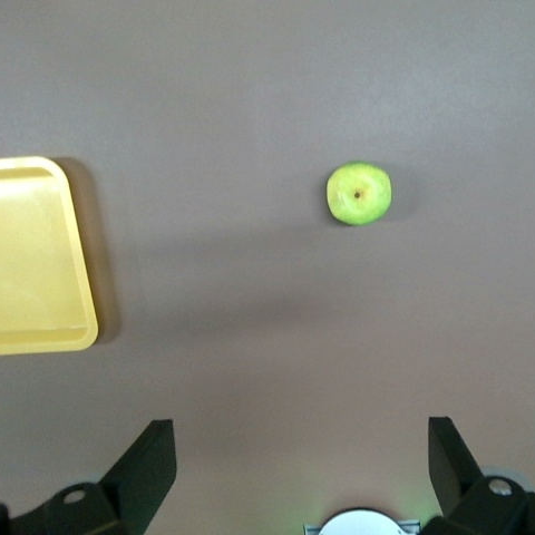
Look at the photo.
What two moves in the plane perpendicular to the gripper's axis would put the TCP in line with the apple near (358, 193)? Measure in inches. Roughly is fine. 2in to the right; 4in up.
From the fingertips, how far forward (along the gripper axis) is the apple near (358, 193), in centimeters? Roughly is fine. 34cm.
